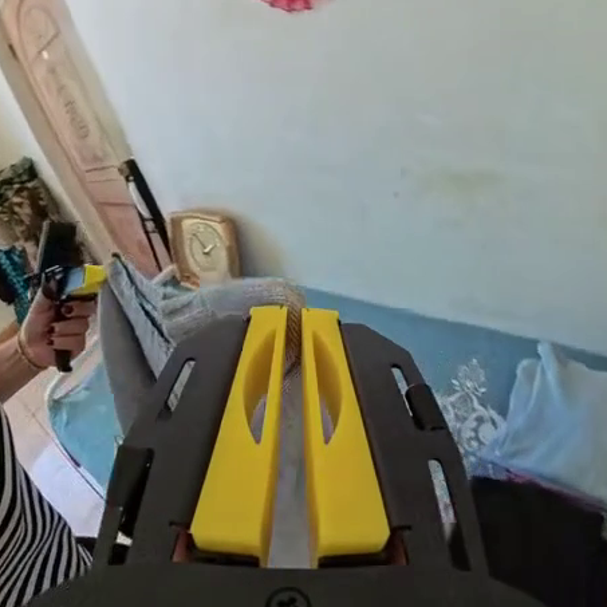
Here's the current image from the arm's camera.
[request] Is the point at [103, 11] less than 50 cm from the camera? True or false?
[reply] false
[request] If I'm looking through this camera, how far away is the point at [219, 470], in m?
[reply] approx. 0.068 m
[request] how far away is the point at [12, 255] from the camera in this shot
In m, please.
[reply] approx. 2.004 m
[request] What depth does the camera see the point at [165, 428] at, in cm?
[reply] approx. 7.4 cm
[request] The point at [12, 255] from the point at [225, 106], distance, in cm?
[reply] approx. 199.2 cm
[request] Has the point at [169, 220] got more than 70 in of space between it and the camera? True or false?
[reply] false
